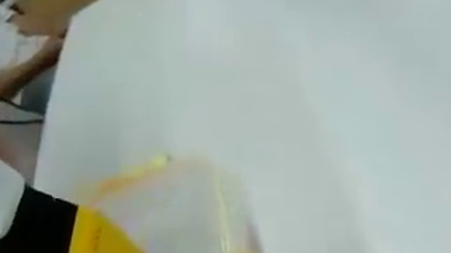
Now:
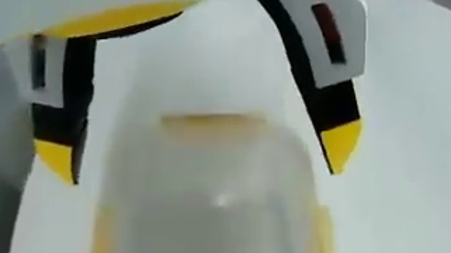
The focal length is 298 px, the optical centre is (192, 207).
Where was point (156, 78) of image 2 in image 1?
[112, 119]
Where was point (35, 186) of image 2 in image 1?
out of view
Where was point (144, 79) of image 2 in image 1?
[101, 124]
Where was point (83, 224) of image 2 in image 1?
out of view
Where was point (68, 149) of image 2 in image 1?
moved
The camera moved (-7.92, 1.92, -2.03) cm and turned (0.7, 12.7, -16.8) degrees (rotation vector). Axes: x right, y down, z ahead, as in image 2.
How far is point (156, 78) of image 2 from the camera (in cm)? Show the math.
Match in image 1: (112, 119)
Lens distortion: too large to triangulate
Depth by eye: about 29.6 cm
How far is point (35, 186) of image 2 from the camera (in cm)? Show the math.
Match in image 1: out of view, so can't triangulate
Depth by eye: about 25.1 cm
